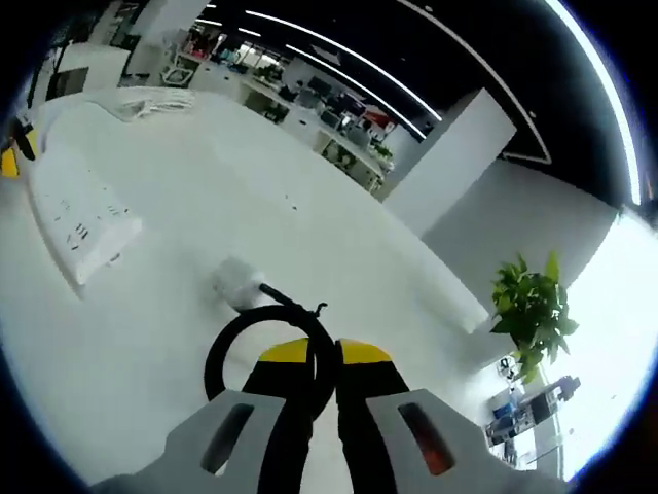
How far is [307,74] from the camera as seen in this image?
13.017 feet

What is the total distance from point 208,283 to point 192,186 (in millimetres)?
159

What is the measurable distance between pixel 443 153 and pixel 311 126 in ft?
5.51

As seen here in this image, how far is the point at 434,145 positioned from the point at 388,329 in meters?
2.69

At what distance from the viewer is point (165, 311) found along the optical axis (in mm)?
137

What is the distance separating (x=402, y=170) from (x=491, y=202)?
160.6 cm

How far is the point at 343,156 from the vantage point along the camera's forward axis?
3.73 metres

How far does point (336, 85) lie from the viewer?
13.519ft

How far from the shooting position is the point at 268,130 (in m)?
0.73

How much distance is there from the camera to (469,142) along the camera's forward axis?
7.147ft

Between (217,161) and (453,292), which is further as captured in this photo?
(453,292)

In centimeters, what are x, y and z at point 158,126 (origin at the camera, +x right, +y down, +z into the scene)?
(-34.3, -24.6, 29.2)

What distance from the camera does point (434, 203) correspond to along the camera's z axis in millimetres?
2635

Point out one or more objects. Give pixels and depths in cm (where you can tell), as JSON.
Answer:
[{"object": "pillar", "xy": [452, 154], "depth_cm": 229.5}, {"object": "strip", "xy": [77, 221]}, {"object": "white charger", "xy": [239, 282], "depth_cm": 16.4}, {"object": "coiled black cable", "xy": [221, 356]}, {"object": "desk", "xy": [207, 175], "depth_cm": 29.6}]

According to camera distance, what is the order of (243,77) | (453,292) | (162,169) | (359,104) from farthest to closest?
(359,104), (243,77), (453,292), (162,169)

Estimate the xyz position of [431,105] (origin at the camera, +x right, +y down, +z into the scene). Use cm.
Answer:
(217.5, -295.2, 346.2)

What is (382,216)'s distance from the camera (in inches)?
31.23

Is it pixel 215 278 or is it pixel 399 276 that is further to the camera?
pixel 399 276
